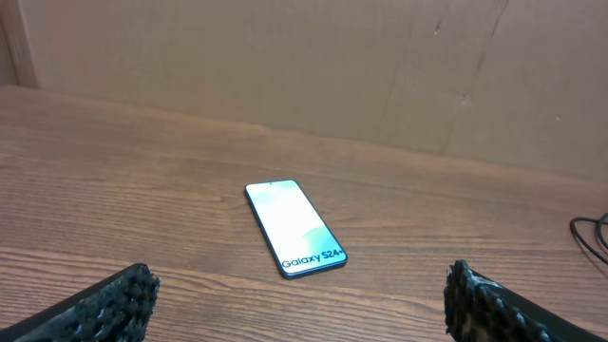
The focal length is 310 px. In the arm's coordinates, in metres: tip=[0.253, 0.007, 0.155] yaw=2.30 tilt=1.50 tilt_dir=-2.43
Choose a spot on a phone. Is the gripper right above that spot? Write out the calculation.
Phone: at (309, 253)
Going straight down, the gripper lands: below the image
Offset right in the image ≈ 0.034 m
Offset up in the image ≈ 0.173 m
Image right, in the arm's axes = (cos(yaw), sin(yaw)) = (cos(2.30), sin(2.30)) = (-0.666, 0.746)
Image up, in the arm's axes = (-sin(yaw), cos(yaw)) = (-0.746, -0.666)
Move = offset right × image right + offset up × image up = 0.034 × (-0.666, 0.746) + 0.173 × (-0.746, -0.666) = (-0.152, -0.090) m
Target = tip + move = (0.253, 0.007) + (-0.152, -0.090) = (0.101, -0.083) m
Length of the move = √((-0.152)² + (-0.090)²) = 0.177 m
Lined up (within 0.02 m)? 0.177 ≥ 0.02, so no
